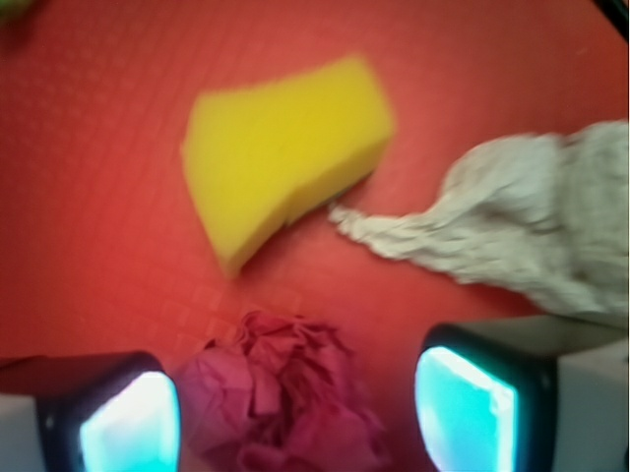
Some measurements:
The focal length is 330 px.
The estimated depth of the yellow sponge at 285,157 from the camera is 77 mm.
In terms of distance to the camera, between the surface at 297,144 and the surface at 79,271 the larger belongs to the surface at 79,271.
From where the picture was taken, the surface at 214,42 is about 118 mm away.
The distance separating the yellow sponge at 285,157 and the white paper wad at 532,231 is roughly 77 mm.
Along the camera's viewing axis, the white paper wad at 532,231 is 94 mm out.
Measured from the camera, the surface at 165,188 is 111 mm away.
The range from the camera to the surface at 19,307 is 108 mm.
